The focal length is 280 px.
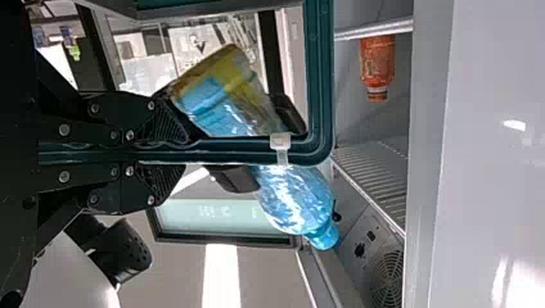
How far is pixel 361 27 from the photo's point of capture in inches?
15.19

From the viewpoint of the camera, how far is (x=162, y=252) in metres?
1.931

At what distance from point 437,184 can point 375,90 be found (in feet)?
1.175

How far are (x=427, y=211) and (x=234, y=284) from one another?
192.7 cm

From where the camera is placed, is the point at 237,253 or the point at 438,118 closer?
the point at 438,118

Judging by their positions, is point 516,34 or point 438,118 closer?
point 516,34

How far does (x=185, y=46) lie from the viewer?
796mm

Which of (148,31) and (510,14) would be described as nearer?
(510,14)

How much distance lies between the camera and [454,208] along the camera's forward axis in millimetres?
232

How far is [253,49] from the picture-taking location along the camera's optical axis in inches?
29.38

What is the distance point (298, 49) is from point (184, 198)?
61.2 cm

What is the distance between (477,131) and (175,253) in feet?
6.755

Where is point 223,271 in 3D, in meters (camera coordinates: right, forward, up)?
(-0.344, 1.914, -0.820)

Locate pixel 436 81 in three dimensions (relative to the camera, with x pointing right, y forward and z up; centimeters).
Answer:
(12.4, 21.0, 5.4)

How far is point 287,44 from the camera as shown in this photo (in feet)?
2.193

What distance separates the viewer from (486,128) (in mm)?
199

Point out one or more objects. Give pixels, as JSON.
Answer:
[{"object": "held bottle", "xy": [296, 198]}]

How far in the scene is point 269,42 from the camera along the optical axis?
664 millimetres
